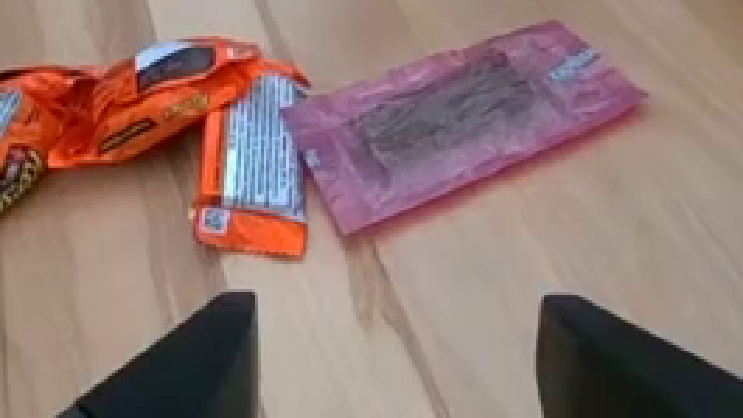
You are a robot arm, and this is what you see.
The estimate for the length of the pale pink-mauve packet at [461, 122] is 113 mm.
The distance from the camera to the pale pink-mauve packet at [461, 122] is 312 mm.
